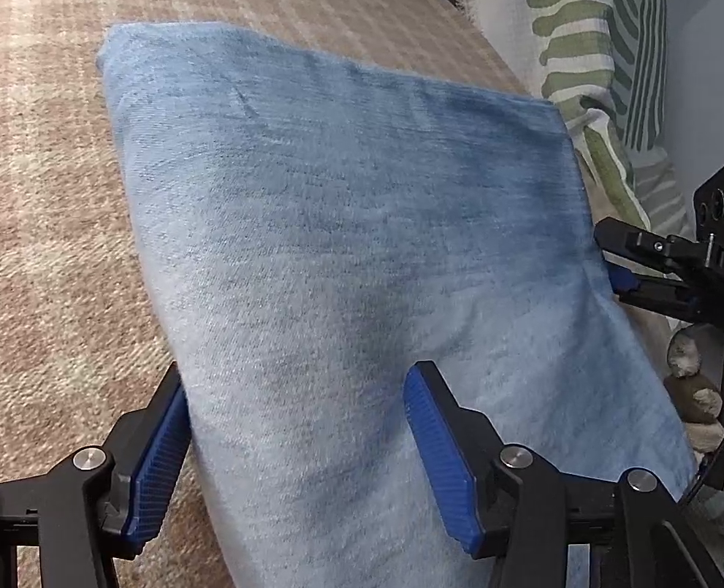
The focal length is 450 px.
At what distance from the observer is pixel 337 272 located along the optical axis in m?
0.14

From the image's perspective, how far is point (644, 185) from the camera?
0.77m

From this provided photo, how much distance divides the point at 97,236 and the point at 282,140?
0.09 m

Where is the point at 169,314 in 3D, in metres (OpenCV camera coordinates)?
(-0.052, 0.006, 0.114)

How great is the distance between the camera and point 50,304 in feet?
0.45

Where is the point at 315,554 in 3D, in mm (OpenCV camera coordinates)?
(-9, 64, 98)

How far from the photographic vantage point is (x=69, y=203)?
156mm

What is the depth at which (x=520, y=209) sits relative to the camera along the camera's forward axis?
21.6cm

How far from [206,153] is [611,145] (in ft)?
1.84

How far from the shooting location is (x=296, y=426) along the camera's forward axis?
10.9 cm

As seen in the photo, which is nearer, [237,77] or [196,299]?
[196,299]

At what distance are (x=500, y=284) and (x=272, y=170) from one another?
4.14 inches

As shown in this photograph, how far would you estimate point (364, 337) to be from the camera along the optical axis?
0.13 meters

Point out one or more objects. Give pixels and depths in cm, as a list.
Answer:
- light blue denim pants (371, 237): 15.2 cm

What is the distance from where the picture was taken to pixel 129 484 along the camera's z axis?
69 millimetres

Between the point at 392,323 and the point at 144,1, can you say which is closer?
the point at 392,323

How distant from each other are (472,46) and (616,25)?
0.29m

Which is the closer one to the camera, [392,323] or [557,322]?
[392,323]
